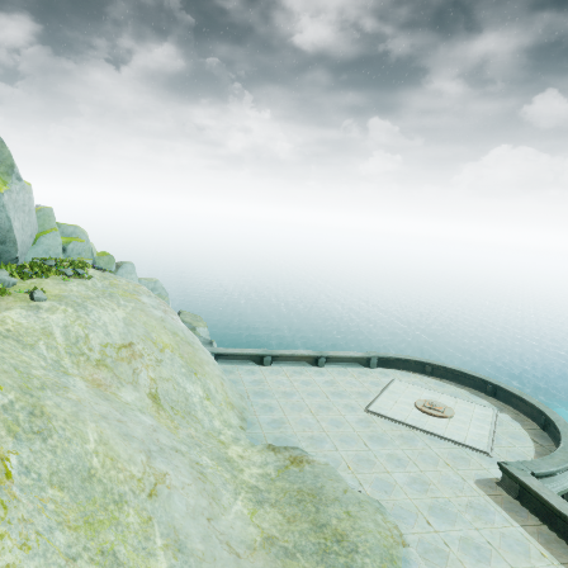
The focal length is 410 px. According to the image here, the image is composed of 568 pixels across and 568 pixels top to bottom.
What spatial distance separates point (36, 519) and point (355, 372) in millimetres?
21922

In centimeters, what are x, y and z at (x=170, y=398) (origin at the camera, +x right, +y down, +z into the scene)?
(-474, 459, 1679)

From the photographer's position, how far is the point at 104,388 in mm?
14020

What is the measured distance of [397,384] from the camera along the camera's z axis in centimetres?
2638

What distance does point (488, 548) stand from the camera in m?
14.4

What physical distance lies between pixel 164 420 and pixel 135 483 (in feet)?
14.2

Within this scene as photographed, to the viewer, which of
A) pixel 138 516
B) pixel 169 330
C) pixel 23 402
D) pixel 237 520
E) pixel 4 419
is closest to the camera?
pixel 4 419

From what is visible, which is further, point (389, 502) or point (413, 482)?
point (413, 482)

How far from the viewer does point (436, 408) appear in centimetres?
2319

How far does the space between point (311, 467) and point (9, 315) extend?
12.6 meters

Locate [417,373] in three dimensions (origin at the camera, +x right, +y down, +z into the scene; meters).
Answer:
(8.77, 5.78, 29.12)

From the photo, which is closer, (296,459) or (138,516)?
(138,516)

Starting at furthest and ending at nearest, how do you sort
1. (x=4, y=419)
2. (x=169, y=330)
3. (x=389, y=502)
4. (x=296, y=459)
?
1. (x=169, y=330)
2. (x=296, y=459)
3. (x=389, y=502)
4. (x=4, y=419)

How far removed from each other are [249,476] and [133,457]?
4.95 m

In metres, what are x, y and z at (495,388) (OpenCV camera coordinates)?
(12.47, 6.05, 26.57)

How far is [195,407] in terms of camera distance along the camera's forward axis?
57.8 feet

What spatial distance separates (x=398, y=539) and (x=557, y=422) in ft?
42.4

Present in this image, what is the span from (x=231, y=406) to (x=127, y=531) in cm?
983

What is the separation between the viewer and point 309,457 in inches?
675

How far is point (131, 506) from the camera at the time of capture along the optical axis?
10.4 meters

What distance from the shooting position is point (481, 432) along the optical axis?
2172cm

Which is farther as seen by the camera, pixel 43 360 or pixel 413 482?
pixel 413 482

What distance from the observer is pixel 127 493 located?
10579mm
